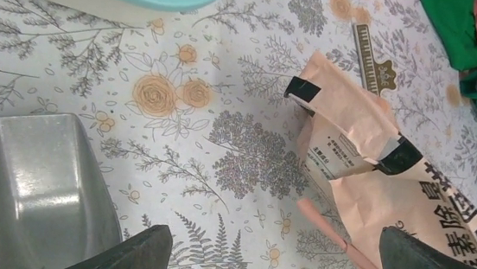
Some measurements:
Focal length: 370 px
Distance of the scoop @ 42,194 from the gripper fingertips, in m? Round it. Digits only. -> 0.22
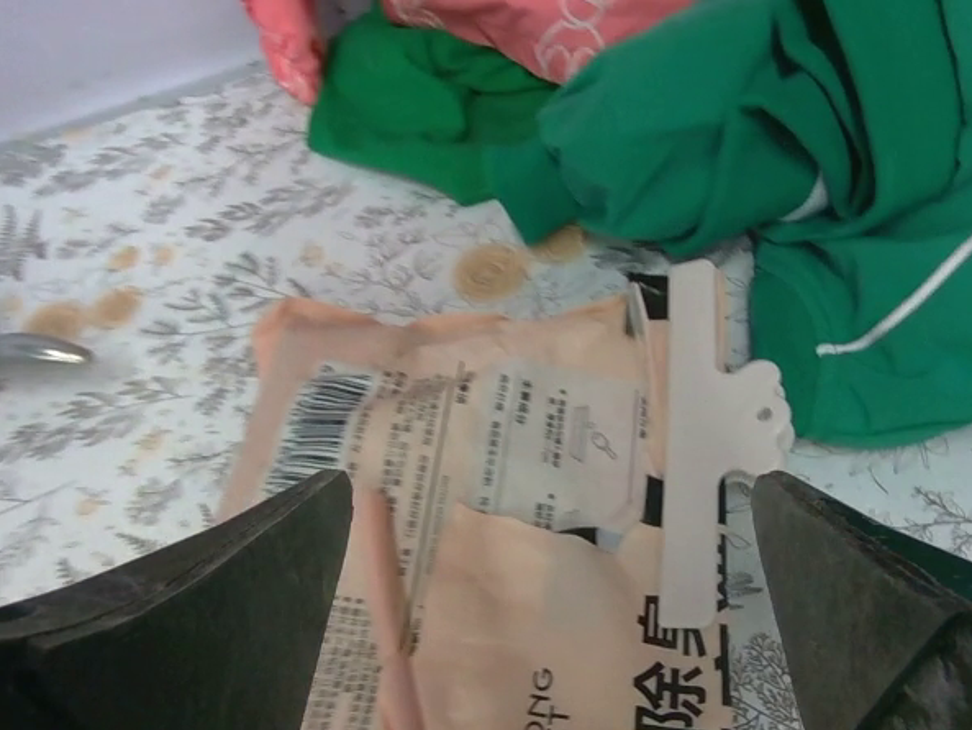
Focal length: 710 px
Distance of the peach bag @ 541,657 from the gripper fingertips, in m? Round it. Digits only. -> 0.11
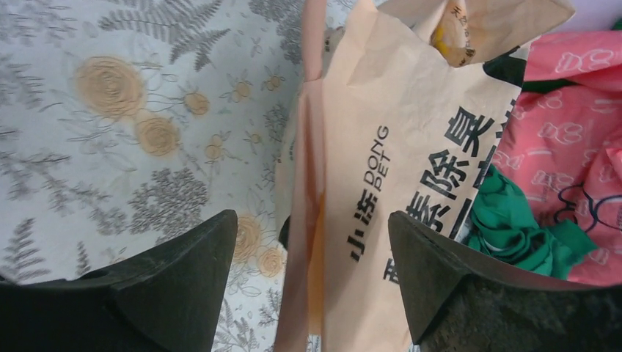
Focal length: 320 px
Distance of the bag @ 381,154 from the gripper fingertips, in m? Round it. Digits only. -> 0.05
